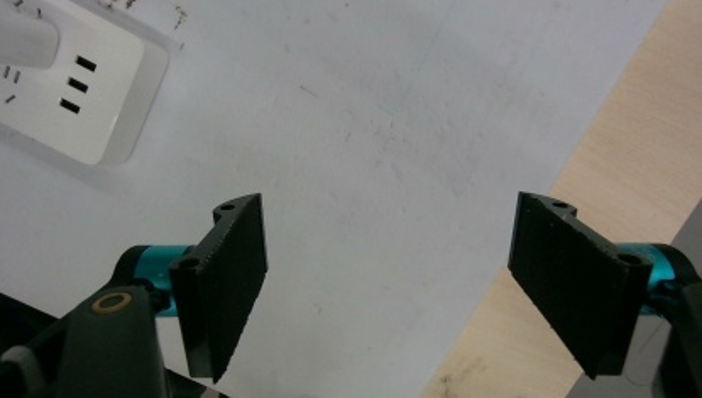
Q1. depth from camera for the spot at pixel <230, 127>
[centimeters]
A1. 25.0 centimeters.

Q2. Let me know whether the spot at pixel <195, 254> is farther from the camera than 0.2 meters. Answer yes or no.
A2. No.

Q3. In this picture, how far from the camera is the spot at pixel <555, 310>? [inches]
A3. 3.5 inches.

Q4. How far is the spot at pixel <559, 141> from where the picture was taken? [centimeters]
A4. 25.1 centimeters.

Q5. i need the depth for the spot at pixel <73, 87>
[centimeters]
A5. 21.9 centimeters.

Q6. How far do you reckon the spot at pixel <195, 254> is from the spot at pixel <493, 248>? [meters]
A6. 0.232 meters.

